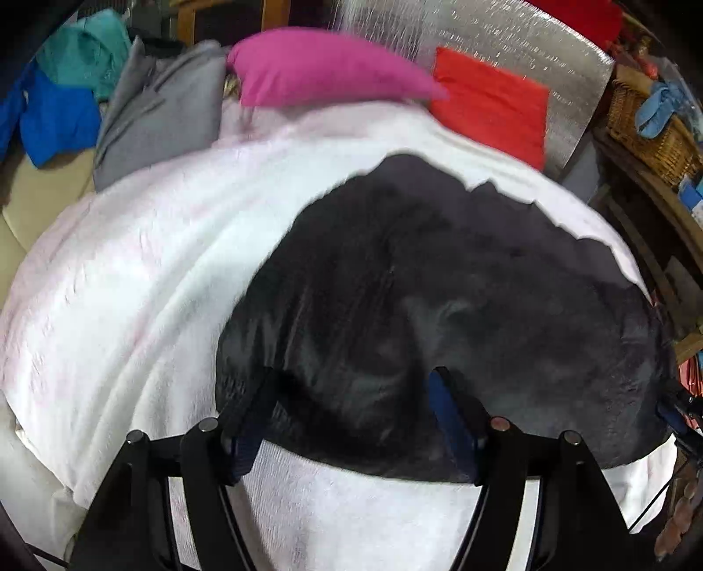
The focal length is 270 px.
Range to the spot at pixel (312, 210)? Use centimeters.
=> 18.9 cm
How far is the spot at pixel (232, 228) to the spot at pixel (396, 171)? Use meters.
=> 0.182 m
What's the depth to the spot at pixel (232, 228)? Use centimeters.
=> 24.4 cm
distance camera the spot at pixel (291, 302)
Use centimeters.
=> 13.5 cm
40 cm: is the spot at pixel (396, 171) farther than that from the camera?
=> No
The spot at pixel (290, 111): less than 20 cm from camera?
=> No
